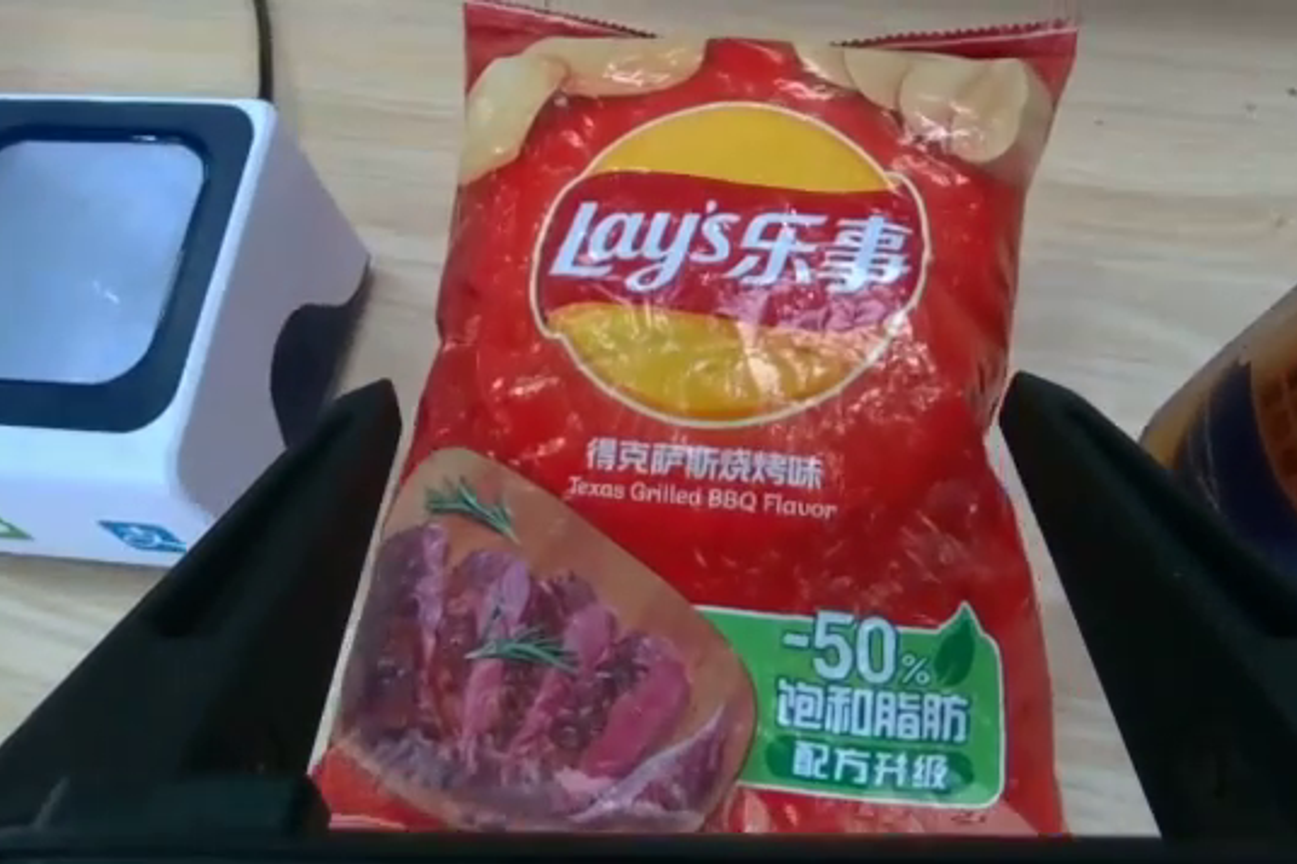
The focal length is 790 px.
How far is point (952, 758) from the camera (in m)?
0.146
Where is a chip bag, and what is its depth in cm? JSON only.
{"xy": [695, 632], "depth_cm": 15.0}
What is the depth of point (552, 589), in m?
0.155
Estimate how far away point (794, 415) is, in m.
0.156
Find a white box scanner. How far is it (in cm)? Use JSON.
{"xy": [122, 294], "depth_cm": 18.9}
